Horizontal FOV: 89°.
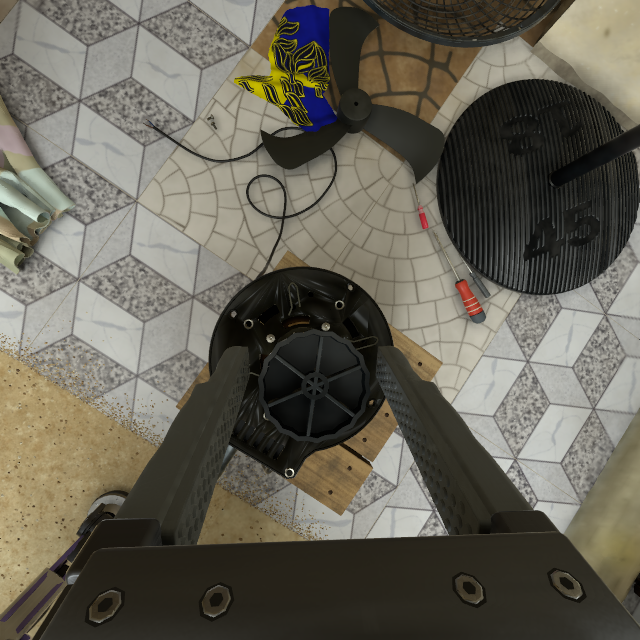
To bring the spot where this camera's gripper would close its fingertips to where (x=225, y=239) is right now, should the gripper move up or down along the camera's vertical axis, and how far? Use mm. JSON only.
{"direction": "up", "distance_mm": 189}

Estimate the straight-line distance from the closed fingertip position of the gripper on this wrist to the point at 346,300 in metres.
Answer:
0.088

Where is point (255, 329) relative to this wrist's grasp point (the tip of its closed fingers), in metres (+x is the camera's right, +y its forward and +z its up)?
(-0.043, 0.070, 0.014)

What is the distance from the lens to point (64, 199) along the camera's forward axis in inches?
25.33

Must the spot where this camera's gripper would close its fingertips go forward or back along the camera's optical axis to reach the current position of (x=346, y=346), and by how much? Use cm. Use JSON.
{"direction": "back", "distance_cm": 1.9}

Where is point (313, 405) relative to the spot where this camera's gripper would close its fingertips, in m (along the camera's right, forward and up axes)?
(0.000, -0.024, -0.016)

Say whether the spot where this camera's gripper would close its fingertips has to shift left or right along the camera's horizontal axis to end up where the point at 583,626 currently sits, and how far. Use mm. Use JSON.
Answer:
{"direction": "right", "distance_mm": 39}

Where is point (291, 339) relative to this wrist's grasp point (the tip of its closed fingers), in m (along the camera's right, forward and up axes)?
(-0.009, -0.025, 0.013)

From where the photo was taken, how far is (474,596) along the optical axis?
0.047m

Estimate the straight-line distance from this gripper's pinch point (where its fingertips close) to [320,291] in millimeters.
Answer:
86

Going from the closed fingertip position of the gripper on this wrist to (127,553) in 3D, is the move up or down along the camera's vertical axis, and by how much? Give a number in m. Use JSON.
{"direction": "down", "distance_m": 0.017}

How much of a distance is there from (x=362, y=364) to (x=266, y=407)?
4.6 centimetres

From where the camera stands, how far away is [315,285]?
0.241 metres

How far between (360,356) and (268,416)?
48 millimetres

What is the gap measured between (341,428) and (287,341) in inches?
1.78

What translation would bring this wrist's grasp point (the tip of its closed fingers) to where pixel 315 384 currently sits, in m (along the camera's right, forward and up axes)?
(0.001, -0.024, -0.007)

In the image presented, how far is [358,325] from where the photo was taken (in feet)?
0.802

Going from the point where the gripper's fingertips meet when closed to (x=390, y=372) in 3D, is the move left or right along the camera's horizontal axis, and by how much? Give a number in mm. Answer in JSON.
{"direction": "right", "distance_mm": 34}

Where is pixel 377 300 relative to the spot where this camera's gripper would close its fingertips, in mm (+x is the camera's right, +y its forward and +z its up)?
(129, 548, 64)

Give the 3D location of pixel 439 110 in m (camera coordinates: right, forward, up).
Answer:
(0.267, 0.731, 0.468)
